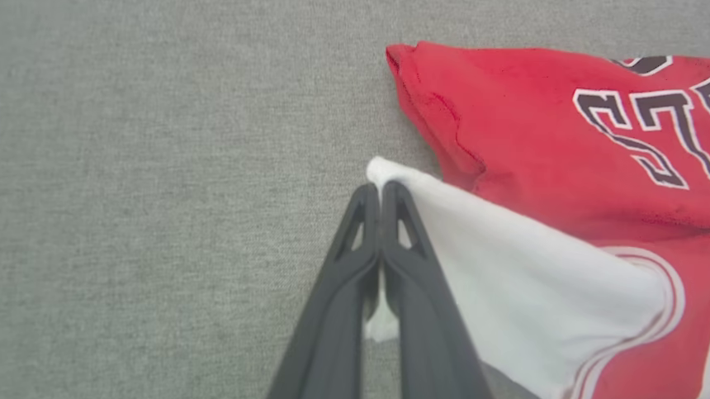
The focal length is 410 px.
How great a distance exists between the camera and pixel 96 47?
0.749 ft

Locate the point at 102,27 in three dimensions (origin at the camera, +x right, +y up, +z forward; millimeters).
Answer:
(-142, 97, 233)

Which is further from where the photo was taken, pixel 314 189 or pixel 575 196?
pixel 314 189

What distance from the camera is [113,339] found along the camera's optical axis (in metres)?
0.182

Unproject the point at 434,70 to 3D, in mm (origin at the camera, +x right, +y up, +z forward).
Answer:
(41, 67, 202)

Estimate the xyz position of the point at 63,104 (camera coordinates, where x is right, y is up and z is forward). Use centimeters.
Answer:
(-14.8, 4.9, 21.5)

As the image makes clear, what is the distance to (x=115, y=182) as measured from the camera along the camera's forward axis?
20.1 cm

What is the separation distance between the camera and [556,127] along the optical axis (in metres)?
0.192

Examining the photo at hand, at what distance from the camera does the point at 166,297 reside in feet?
0.612

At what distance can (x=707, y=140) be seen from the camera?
0.194 metres

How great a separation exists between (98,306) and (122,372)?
3.0 centimetres

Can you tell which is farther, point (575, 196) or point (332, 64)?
point (332, 64)

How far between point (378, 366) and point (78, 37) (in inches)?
9.28

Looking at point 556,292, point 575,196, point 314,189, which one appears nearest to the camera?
point 556,292

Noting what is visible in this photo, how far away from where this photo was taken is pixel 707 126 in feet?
0.639

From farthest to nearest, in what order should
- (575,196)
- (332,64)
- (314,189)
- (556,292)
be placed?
(332,64), (314,189), (575,196), (556,292)

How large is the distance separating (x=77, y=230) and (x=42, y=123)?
0.063 m

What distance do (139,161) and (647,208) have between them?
246 mm

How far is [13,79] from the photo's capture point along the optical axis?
22.0 cm

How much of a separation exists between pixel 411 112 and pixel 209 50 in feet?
0.390

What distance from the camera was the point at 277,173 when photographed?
0.668 ft

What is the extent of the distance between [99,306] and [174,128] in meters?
0.087

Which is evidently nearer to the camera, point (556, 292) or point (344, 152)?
point (556, 292)
